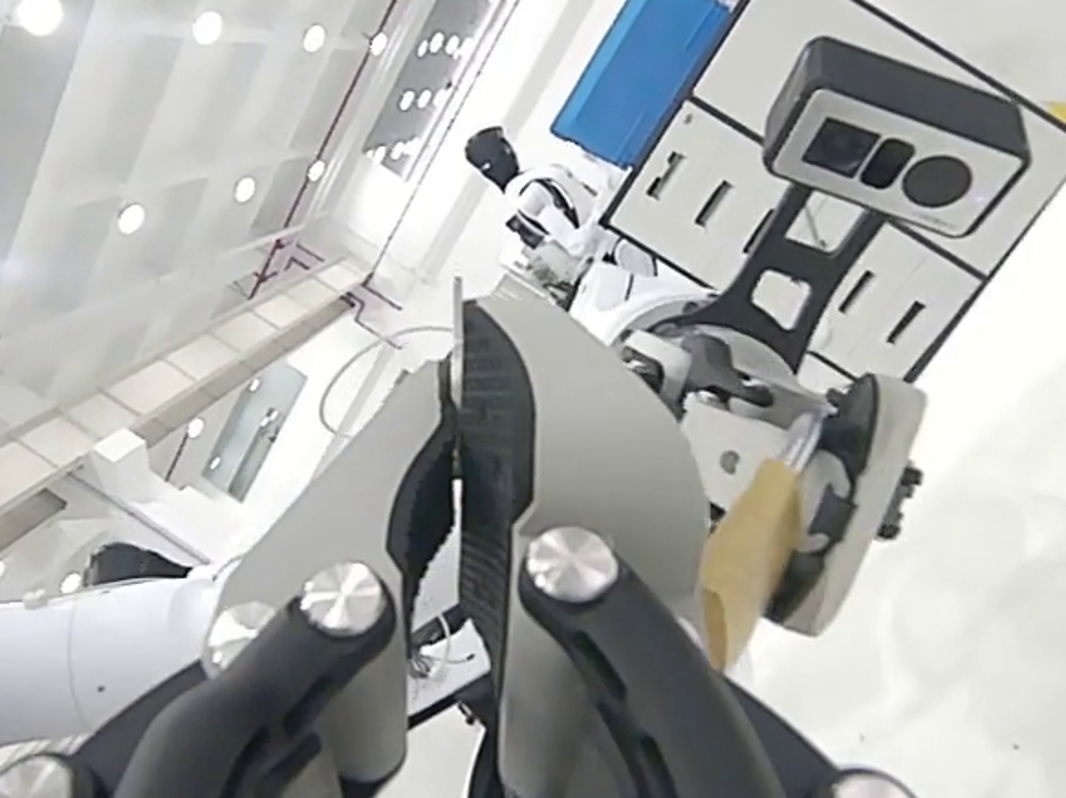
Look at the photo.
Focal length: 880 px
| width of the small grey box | 4.1 cm |
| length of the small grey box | 6.8 cm |
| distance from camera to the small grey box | 24.7 cm |
